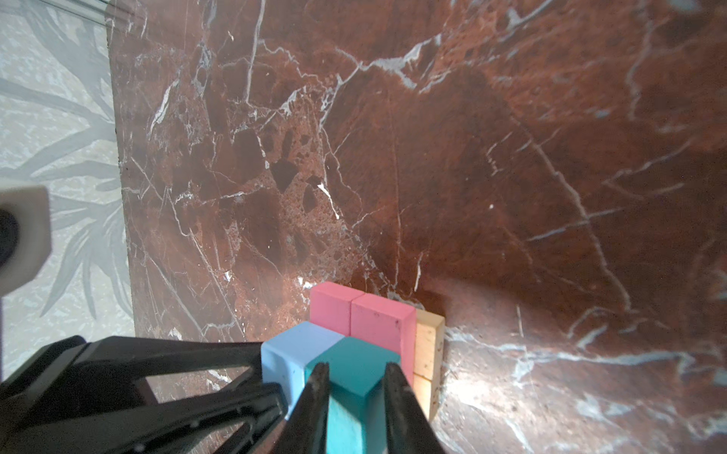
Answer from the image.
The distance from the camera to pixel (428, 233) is 13.0 cm.
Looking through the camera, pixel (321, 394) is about 7.7 cm away.
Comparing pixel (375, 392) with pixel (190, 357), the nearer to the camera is pixel (375, 392).
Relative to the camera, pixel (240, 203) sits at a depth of 23.2 cm.
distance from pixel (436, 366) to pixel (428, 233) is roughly 6.0 cm
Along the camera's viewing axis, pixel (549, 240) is 10.1 cm out.
